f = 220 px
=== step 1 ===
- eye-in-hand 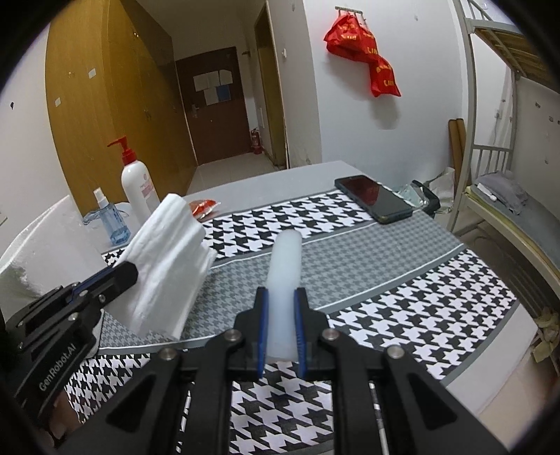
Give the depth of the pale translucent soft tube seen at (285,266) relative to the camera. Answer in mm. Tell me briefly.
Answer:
Looks like 143 millimetres.
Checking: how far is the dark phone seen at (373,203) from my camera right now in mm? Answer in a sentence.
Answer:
The depth is 333 millimetres.
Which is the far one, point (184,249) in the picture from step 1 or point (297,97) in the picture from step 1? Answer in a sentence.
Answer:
Point (297,97) in the picture from step 1 is further away.
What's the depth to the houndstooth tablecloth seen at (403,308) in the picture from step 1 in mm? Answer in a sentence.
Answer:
It's about 188 millimetres away.
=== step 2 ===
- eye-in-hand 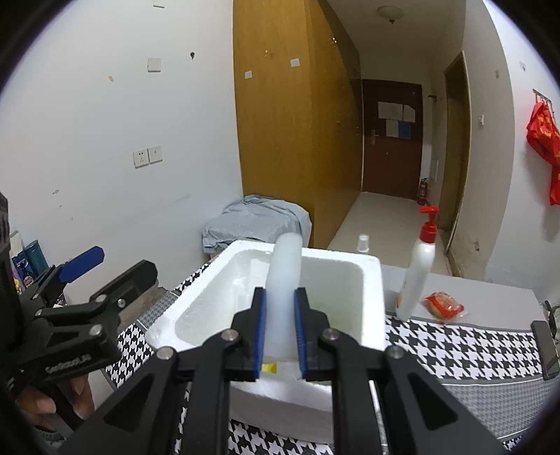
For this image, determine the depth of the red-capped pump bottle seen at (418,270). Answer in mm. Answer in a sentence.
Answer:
Its depth is about 271 millimetres.
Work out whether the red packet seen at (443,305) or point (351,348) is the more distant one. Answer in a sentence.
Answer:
The red packet seen at (443,305) is farther.
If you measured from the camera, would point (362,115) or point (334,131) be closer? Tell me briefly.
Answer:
point (334,131)
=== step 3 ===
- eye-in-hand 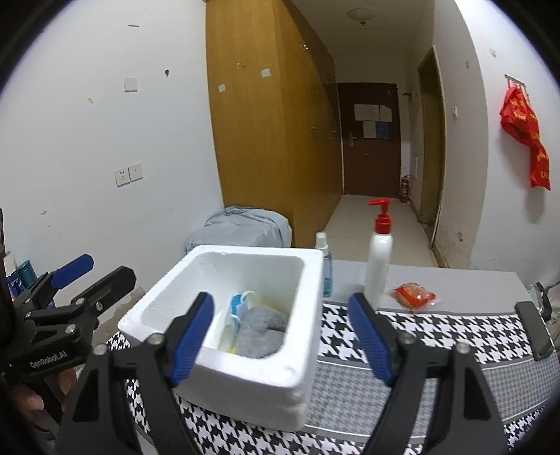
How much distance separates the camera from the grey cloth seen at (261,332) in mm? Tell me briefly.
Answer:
About 242 millimetres.
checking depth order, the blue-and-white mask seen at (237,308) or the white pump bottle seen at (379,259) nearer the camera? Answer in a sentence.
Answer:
It looks like the blue-and-white mask is nearer.
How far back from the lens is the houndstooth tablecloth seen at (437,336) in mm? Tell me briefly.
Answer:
Roughly 263 millimetres.
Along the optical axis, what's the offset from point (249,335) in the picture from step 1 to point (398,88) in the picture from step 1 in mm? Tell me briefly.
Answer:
Roughly 987 millimetres farther from the camera.
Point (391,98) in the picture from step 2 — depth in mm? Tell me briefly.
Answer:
Close to 2607 millimetres.
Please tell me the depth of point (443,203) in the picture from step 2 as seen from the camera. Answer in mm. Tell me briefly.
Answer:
About 2077 millimetres.
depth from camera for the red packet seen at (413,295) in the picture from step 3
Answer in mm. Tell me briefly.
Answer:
Roughly 336 millimetres from the viewpoint.
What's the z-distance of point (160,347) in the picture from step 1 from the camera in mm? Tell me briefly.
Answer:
Maybe 184 millimetres.
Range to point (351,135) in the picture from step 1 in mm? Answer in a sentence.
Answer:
I'd say 1237 millimetres.
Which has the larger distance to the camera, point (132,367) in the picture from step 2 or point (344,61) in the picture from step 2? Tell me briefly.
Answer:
Looks like point (344,61) in the picture from step 2.
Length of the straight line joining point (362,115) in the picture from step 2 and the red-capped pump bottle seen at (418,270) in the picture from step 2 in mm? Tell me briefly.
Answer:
About 3552 millimetres.
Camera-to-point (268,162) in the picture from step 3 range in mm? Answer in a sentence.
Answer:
That's 1387 millimetres.
